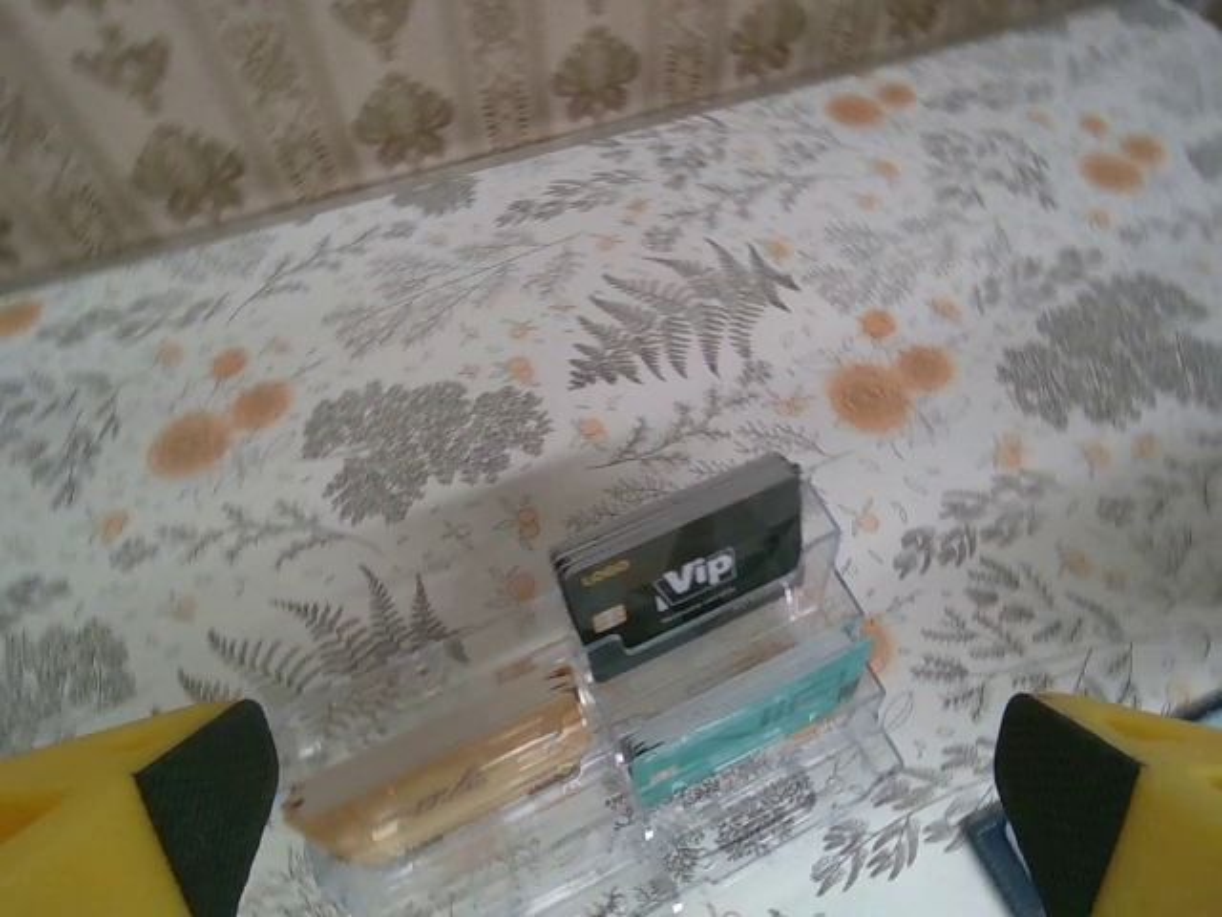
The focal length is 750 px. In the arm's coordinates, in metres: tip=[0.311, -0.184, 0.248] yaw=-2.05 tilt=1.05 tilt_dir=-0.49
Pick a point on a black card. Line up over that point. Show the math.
Black card: at (678, 558)
Where the gripper would land: (621, 887)
Offset right in the image ~ 0.019 m
Offset up in the image ~ 0.085 m
Image right, in the arm's axes = (cos(yaw), sin(yaw)) = (cos(-2.05), sin(-2.05)) = (-0.461, -0.887)
Image up, in the arm's axes = (-sin(yaw), cos(yaw)) = (0.887, -0.461)
Move = offset right * image right + offset up * image up = 0.019 * (-0.461, -0.887) + 0.085 * (0.887, -0.461) = (0.067, -0.056) m
Goal = tip + move = (0.311, -0.184) + (0.067, -0.056) = (0.378, -0.240) m
Length of the move = sqrt(0.067**2 + (-0.056)**2) = 0.087 m
Lined up before moving (within 0.02 m)? 0.087 >= 0.02, so no
